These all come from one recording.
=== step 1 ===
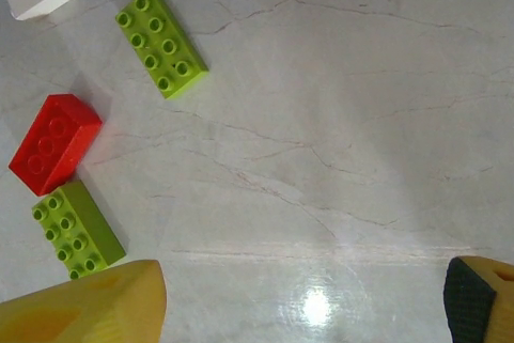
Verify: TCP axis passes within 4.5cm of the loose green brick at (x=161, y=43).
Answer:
No.
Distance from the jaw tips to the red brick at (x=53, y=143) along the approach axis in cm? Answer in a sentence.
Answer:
The along-axis distance from the fingertips to the red brick at (x=53, y=143) works out to 16.9cm.
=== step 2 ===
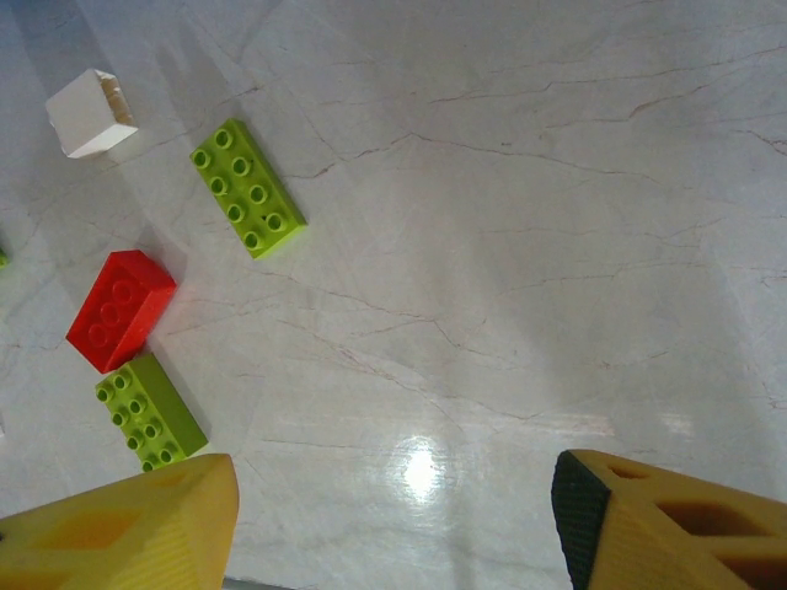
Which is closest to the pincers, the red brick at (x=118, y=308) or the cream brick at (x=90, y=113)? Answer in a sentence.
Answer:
If you compare the red brick at (x=118, y=308) and the cream brick at (x=90, y=113), the one nearest the gripper jaws is the red brick.
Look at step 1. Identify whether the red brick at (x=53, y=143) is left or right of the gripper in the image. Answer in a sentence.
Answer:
To line up with the red brick at (x=53, y=143), the gripper must shift left.
